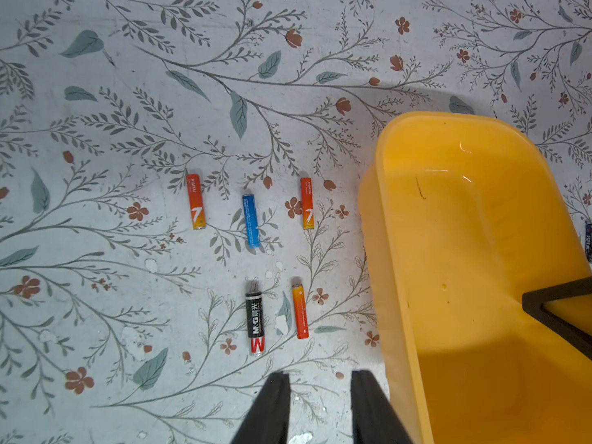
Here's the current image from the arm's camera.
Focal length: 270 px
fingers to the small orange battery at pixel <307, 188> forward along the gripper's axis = 17.2cm.
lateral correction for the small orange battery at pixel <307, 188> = Left 1.9cm.
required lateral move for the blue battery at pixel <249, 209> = Left.
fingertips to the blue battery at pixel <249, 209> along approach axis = 15.5cm.
